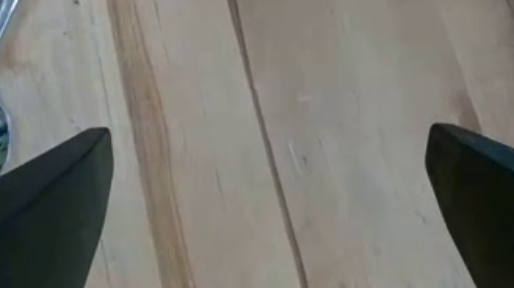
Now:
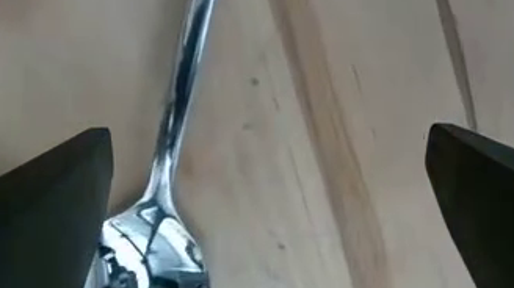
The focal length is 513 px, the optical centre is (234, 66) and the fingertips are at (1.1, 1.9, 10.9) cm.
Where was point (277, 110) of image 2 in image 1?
[92, 24]
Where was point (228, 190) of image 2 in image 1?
[41, 80]
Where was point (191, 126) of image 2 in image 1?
[17, 21]
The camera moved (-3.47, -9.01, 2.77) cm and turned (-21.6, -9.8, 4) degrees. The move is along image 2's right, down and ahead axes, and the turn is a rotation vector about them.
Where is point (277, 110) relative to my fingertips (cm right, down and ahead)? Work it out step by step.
In image 1: (92, 24)
Lens distortion: small
With the camera's turn undone = (92, 24) rotated by (21.6, 9.8, -4) degrees = (164, -174)
Disparity in y = -174 - 110 = -284 px
Pixels from centre = -174 - 66 = -240 px
Depth = (focal length * move down - pixels from centre * move ahead) / disparity = (513 * (-9.01) - (-240) * 2.77) / (-284) = (-4622.13 - (-664.8)) / (-284) = -3957.33 / (-284) = 13.9 cm
Right of the camera = (x - centre x) * depth / focal length = (277 - 234) * 13.9 / 513 = 1.2 cm
Down from the camera = (y - centre y) * depth / focal length = (110 - 66) * 13.9 / 513 = 1.2 cm
Offset = (right, down, depth) - fingertips = (1.2, 1.2, 13.9) - (1.1, 1.9, 10.9) = (0.1, -0.7, 3.0) cm
Between the fingers? no
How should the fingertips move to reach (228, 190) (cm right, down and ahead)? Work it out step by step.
In image 1: (41, 80)
Lens distortion: small
With the camera's turn undone = (41, 80) rotated by (21.6, 9.8, -4) degrees = (123, -106)
Disparity in y = -106 - 190 = -296 px
Pixels from centre = -106 - 66 = -172 px
Depth = (focal length * move down - pixels from centre * move ahead) / disparity = (513 * (-9.01) - (-172) * 2.77) / (-296) = (-4622.13 - (-476.44)) / (-296) = -4145.69 / (-296) = 14.0 cm
Right of the camera = (x - centre x) * depth / focal length = (228 - 234) * 14.0 / 513 = -0.2 cm
Down from the camera = (y - centre y) * depth / focal length = (190 - 66) * 14.0 / 513 = 3.4 cm
Offset = (right, down, depth) - fingertips = (-0.2, 3.4, 14.0) - (1.1, 1.9, 10.9) = (-1.3, 1.5, 3.1) cm
Between the fingers? no
